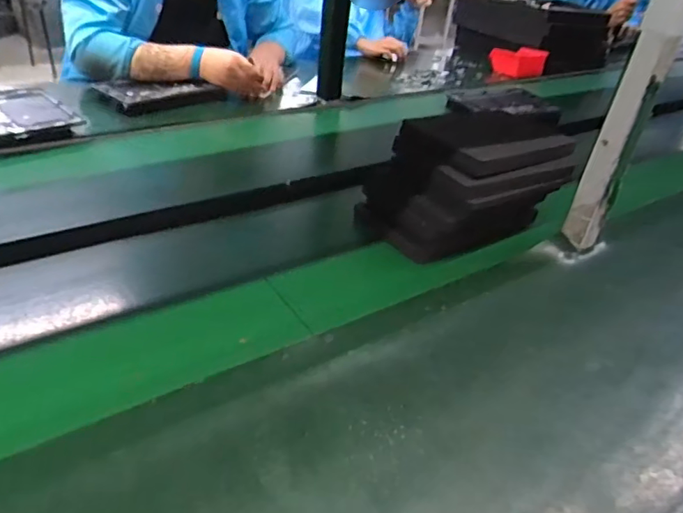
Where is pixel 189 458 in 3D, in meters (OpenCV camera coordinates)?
(-0.135, 0.181, 0.479)

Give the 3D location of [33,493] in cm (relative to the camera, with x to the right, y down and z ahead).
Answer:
(-24.8, 19.0, 43.2)

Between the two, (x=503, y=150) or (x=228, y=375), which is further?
(x=503, y=150)

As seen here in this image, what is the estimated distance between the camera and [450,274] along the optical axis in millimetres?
733

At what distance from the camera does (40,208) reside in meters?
0.851

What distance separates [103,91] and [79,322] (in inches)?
26.64

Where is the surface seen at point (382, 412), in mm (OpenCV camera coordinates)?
(43, 161, 554)

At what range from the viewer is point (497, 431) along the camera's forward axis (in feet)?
1.813

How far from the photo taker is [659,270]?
73.8 centimetres

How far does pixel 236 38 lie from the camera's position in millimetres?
1441

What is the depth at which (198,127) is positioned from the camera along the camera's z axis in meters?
1.130

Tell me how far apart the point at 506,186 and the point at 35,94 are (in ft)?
3.073

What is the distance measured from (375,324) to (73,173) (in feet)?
2.068

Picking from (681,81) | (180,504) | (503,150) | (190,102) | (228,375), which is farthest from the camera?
(681,81)

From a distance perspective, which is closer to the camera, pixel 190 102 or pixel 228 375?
pixel 228 375

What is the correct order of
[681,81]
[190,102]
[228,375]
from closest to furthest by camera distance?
[228,375] < [190,102] < [681,81]

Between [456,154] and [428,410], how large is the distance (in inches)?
13.36

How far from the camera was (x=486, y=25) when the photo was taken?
1730mm

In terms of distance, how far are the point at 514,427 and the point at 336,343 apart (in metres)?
0.209

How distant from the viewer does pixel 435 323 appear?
657mm

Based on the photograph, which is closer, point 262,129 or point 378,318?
point 378,318

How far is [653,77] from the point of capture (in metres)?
0.651

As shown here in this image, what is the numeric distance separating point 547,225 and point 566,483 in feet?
1.397
